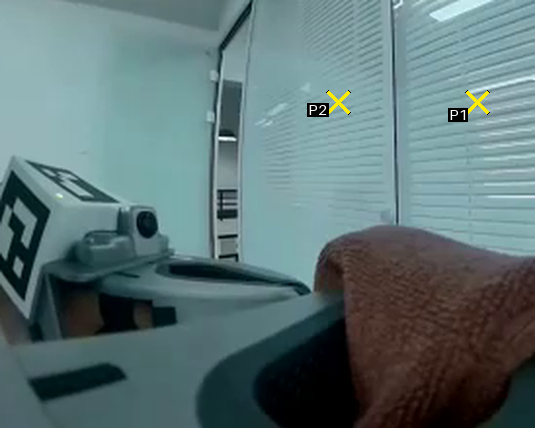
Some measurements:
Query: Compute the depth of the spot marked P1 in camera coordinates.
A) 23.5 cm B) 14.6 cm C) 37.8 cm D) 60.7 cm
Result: C
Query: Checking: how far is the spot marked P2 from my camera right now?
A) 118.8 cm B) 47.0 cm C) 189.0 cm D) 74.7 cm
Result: D
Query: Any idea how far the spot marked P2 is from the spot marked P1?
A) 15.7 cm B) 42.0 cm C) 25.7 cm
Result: B
